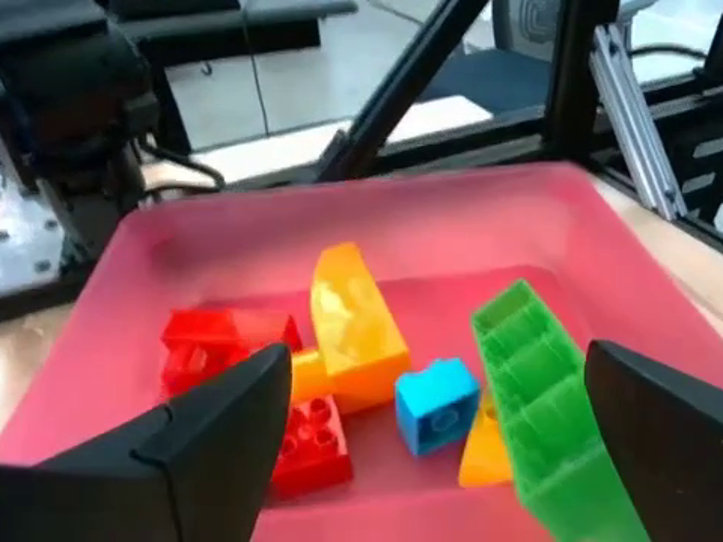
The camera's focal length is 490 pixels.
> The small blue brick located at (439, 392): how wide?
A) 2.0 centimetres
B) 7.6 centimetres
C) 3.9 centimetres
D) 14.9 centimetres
C
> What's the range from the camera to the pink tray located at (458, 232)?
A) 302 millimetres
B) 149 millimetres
A
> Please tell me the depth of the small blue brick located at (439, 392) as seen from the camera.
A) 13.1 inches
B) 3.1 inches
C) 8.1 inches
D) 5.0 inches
C
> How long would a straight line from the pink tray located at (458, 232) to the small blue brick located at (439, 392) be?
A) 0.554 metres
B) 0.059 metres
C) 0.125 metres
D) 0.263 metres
C
